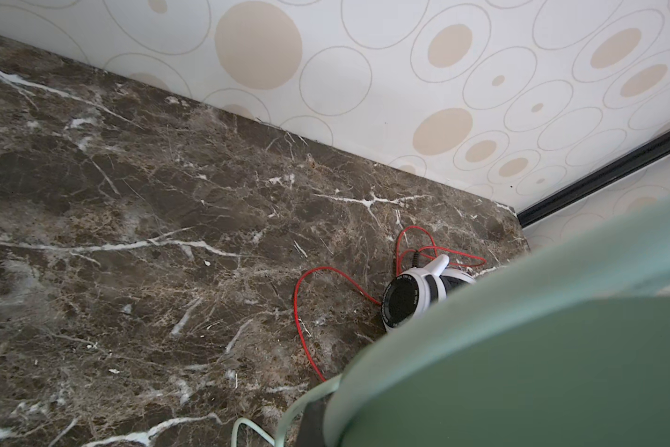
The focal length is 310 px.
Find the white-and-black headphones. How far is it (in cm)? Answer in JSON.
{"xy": [411, 294], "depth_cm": 38.4}
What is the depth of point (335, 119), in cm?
49.9
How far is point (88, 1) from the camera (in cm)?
32.1
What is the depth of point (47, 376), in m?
0.244
